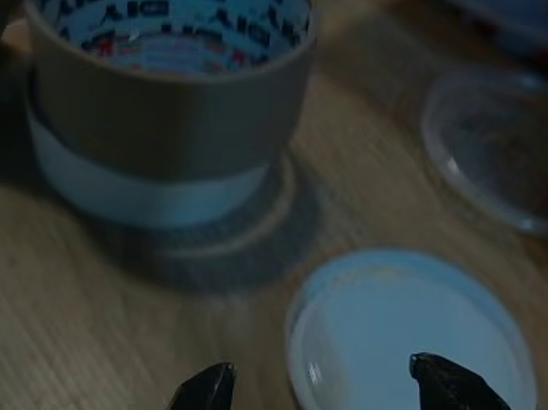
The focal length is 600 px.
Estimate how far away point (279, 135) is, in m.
0.176
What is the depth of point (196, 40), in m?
0.205
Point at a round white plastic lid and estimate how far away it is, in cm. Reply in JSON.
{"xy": [373, 308], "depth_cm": 17.7}
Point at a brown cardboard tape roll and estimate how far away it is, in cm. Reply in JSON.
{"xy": [175, 37], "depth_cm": 20.5}
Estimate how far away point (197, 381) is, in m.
0.100
